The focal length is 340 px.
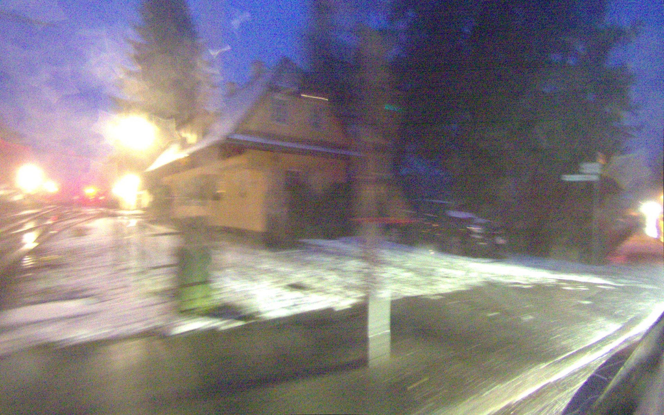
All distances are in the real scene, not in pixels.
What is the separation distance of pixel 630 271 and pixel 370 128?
9276 millimetres

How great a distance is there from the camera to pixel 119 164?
40438 mm

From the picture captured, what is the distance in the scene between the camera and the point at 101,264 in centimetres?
815

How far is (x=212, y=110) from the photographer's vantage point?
467 cm

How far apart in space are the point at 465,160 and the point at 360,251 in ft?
28.1

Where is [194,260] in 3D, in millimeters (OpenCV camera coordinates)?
(-3324, 1379, 8594)

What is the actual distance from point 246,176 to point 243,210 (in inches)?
58.8

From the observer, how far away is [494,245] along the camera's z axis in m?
9.93

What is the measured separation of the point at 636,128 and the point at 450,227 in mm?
10169

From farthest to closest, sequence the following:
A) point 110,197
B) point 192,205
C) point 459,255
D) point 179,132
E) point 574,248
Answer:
point 179,132 > point 192,205 > point 574,248 > point 459,255 > point 110,197

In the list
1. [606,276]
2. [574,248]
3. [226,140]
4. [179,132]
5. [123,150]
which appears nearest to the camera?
[606,276]

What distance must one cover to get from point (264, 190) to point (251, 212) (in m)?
1.58

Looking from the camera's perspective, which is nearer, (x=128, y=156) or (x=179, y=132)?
(x=179, y=132)

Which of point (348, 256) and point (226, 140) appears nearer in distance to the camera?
point (348, 256)

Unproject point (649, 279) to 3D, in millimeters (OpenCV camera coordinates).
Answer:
(7090, 1619, 7554)

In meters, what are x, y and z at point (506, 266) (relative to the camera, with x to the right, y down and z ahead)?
(4.43, 1.50, 8.47)

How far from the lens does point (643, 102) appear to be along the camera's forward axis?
11.4 meters

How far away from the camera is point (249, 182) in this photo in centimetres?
1549

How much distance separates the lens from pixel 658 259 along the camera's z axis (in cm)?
1116

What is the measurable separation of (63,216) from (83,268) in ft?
8.97

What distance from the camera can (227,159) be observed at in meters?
15.6

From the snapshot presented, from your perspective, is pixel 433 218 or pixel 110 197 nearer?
pixel 110 197

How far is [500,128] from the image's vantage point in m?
14.9
